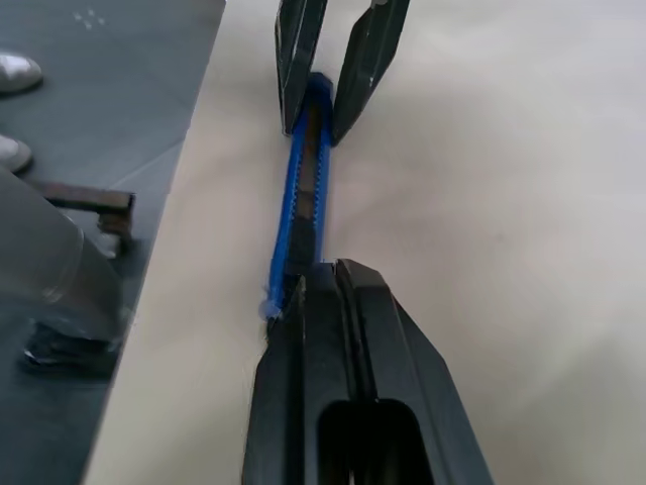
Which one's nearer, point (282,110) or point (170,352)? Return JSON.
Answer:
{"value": "point (170,352)"}
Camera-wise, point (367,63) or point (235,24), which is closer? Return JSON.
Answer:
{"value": "point (367,63)"}
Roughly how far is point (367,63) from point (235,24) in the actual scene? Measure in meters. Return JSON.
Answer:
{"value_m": 0.073}
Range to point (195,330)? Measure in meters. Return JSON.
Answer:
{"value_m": 0.109}
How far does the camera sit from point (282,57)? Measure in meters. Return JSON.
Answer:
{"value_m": 0.133}
